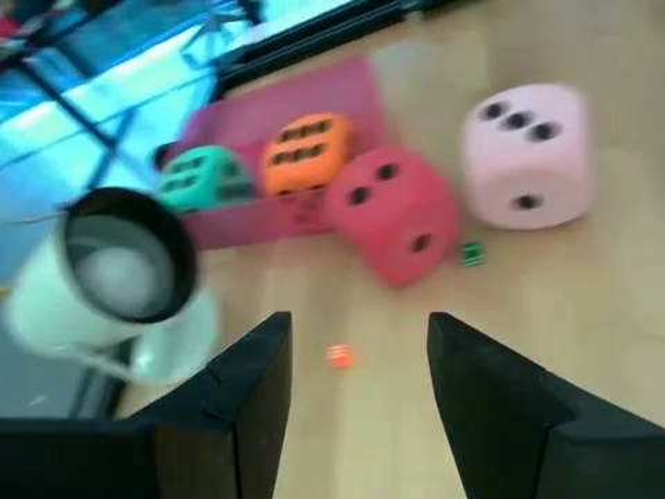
Looking through the camera, the green die at (204, 178) is about 45.6 cm away.
Looking through the camera, the orange die at (308, 153) is about 40.7 cm away.
The green die at (204, 178) is approximately 9.6 cm in width.
